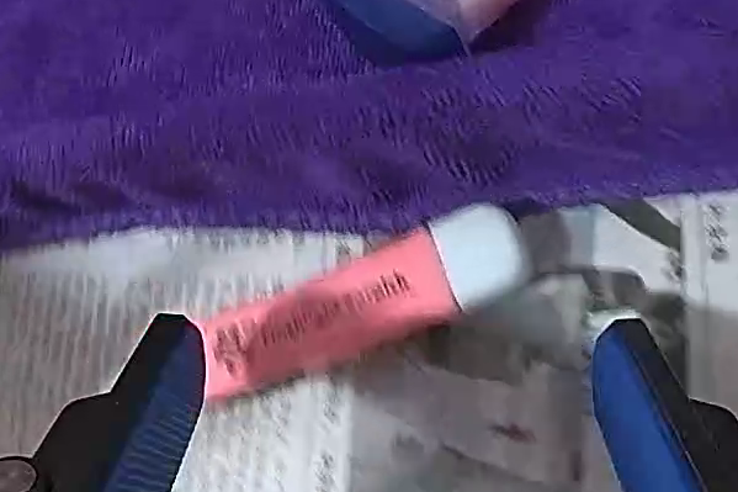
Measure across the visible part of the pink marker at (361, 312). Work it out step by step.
Physical span ≈ 1.5 cm
Endpoints: (342, 265), (375, 345)
Span in pixels = √((375 - 342)² + (345 - 265)²) = 87 px
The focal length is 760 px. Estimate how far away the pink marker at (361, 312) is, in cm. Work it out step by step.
Distance = focal length × physical span / span in pixels = 760 × 1.5 / 87 = 13.1 cm
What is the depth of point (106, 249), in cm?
16.3
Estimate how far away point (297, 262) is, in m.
0.148
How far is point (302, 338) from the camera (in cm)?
13.0
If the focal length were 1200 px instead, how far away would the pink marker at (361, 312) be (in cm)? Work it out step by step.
Distance = focal length × physical span / span in pixels = 1200 × 1.5 / 87 = 20.7 cm
